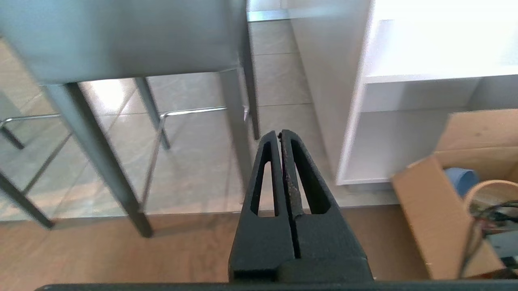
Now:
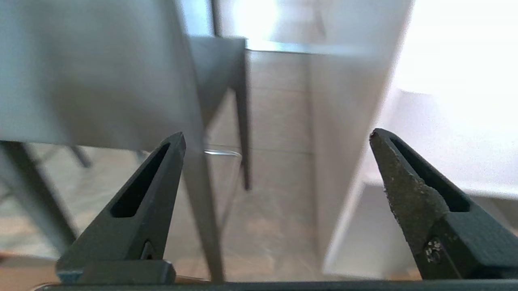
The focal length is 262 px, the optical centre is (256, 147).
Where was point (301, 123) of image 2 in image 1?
[294, 80]
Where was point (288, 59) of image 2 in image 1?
[272, 26]
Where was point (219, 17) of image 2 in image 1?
out of view
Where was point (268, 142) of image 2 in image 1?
[267, 99]
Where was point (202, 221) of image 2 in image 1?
[239, 137]
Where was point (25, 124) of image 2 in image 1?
[95, 60]
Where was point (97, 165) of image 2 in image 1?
[114, 138]
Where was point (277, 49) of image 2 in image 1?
[260, 19]
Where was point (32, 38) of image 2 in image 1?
out of view
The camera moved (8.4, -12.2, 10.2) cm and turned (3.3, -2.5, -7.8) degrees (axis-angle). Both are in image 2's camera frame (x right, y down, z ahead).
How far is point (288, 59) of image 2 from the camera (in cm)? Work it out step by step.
Match in image 1: (272, 26)
Lens distortion: small
Corrected for the turn = (272, 26) rotated by (-3.3, 2.5, 7.8) degrees = (298, 47)
Shift in y = 47 − 59 = -12 px
Pixels from centre = 47 − 147 = -100 px
Depth = (focal length × move down − pixels from centre × move ahead) / shift = (262 × (-12.2) − (-100) × 10.2) / (-12) = (-3196.4 − (-1020)) / (-12) = -2176.4 / (-12) = 181.4 cm
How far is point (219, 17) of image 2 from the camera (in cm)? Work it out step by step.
Match in image 1: out of view, so can't triangulate
Depth ≈ 196.0 cm
